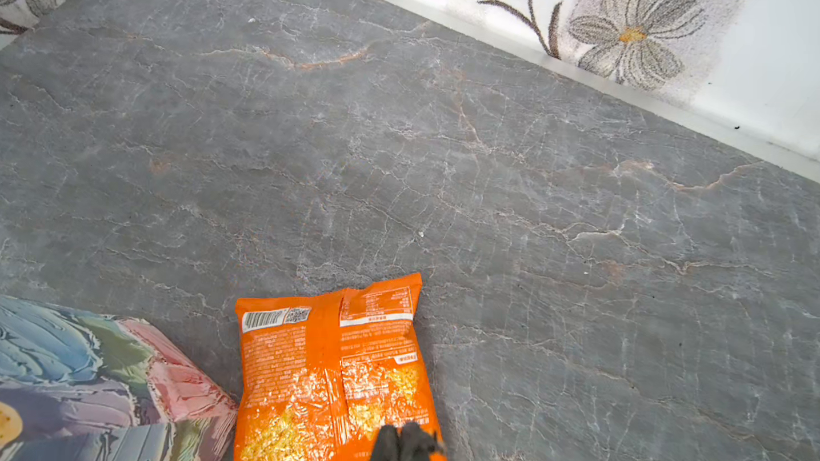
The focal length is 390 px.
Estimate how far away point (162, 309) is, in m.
0.29
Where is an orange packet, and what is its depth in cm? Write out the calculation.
Position in the image: (335, 380)
Endpoints: (236, 431), (433, 407)
Size in pixels = sqrt((433 - 236)^2 + (431 - 407)^2) = 198 px
True size: about 12.5 cm
Depth = focal length * true size / size in pixels = 390 * 12.5 / 198 = 24.6 cm
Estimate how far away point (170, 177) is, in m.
0.34
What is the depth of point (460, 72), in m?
0.37
